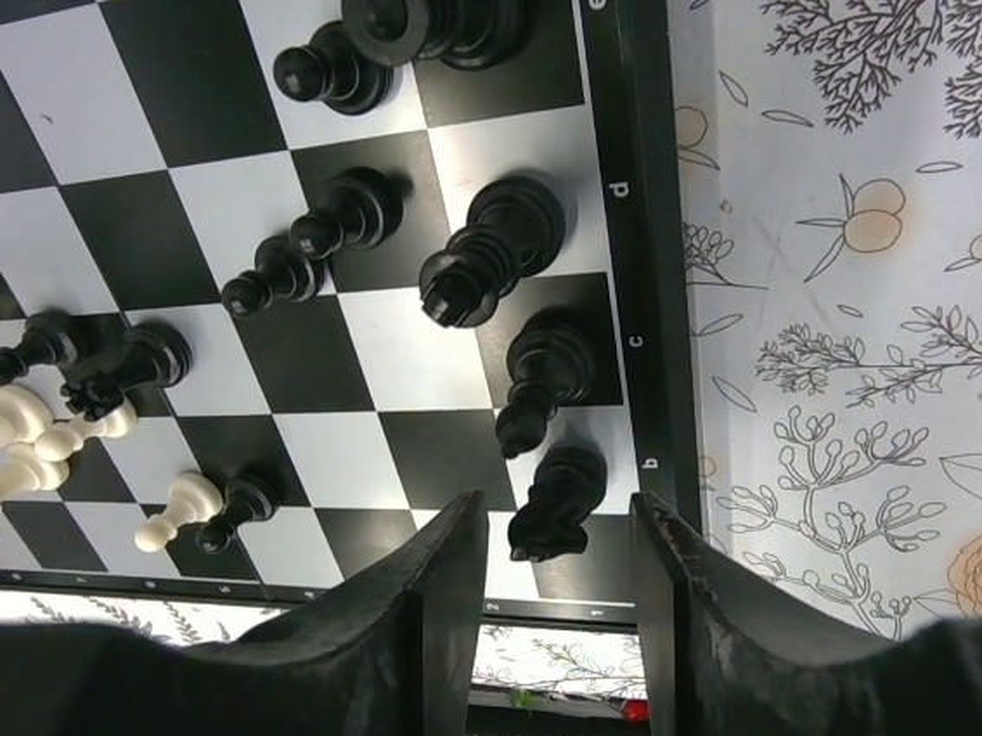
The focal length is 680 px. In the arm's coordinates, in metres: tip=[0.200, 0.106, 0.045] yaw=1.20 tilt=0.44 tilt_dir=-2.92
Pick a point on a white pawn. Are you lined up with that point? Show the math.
White pawn: at (194, 497)
Where the gripper would land: (553, 511)
Error right in the image ≈ -0.111 m
Error up in the image ≈ -0.023 m (as if seen from straight overhead; perspective puts the point's pixel above the landing spot)
Image right, in the arm's axes = (cos(yaw), sin(yaw)) = (cos(1.20), sin(1.20)) = (0.362, 0.932)
Image up, in the arm's axes = (-sin(yaw), cos(yaw)) = (-0.932, 0.362)
Move = error right × image right + error up × image up = -0.111 × (0.362, 0.932) + (-0.023) × (-0.932, 0.362) = (-0.019, -0.112) m
Goal = tip + move = (0.200, 0.106) + (-0.019, -0.112) = (0.181, -0.006) m
Distance to move = √((-0.019)² + (-0.112)²) = 0.114 m
Lined up (within 0.02 m)? 0.114 ≥ 0.02, so no
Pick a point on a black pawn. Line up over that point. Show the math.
Black pawn: at (324, 70)
Where the gripper would land: (553, 511)
Error right in the image ≈ -0.037 m
Error up in the image ≈ 0.087 m
Image right, in the arm's axes = (cos(yaw), sin(yaw)) = (cos(1.20), sin(1.20)) = (0.362, 0.932)
Image up, in the arm's axes = (-sin(yaw), cos(yaw)) = (-0.932, 0.362)
Move = error right × image right + error up × image up = -0.037 × (0.362, 0.932) + 0.087 × (-0.932, 0.362) = (-0.094, -0.003) m
Goal = tip + move = (0.200, 0.106) + (-0.094, -0.003) = (0.106, 0.103) m
Distance to move = √((-0.094)² + (-0.003)²) = 0.094 m
Lined up already (within 0.02 m)? 0.094 ≥ 0.02, so no
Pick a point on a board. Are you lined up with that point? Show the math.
Board: at (160, 154)
Where the gripper would land: (553, 511)
Error right in the image ≈ -0.092 m
Error up in the image ≈ 0.071 m
Image right, in the arm's axes = (cos(yaw), sin(yaw)) = (cos(1.20), sin(1.20)) = (0.362, 0.932)
Image up, in the arm's axes = (-sin(yaw), cos(yaw)) = (-0.932, 0.362)
Move = error right × image right + error up × image up = -0.092 × (0.362, 0.932) + 0.071 × (-0.932, 0.362) = (-0.099, -0.060) m
Goal = tip + move = (0.200, 0.106) + (-0.099, -0.060) = (0.101, 0.046) m
Distance to move = √((-0.099)² + (-0.060)²) = 0.116 m
Lined up (within 0.02 m)? 0.116 ≥ 0.02, so no
